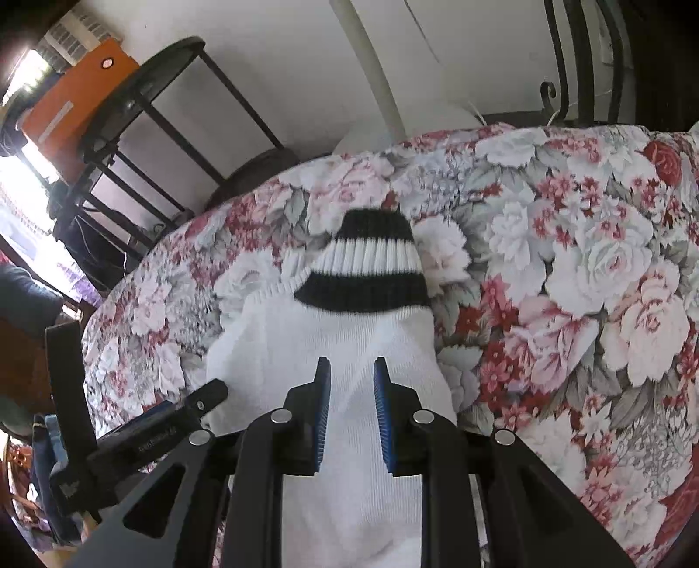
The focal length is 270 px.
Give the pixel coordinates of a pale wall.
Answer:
(297,65)

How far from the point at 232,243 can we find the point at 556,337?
13.08 inches

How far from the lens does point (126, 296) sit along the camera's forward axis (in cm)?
39.9

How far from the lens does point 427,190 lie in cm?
21.9

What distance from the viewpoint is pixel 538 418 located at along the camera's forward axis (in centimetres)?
12.8

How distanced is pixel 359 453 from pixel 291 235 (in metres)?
0.213

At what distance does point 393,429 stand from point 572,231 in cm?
19.2

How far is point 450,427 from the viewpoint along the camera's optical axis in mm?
72

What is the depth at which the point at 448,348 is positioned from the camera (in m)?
0.175

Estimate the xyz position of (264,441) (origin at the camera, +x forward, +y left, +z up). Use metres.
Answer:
(0.067, 0.025, -0.042)

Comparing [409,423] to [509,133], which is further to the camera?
[509,133]

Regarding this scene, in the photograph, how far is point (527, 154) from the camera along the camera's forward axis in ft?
0.573

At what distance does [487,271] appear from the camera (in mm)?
170

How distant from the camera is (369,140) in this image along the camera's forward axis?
1.755ft

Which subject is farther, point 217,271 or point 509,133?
point 217,271

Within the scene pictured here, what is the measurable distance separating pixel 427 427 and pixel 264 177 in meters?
0.679

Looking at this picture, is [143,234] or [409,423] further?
[143,234]

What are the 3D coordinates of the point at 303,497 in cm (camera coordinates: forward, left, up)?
(14.0, 3.1, -13.4)
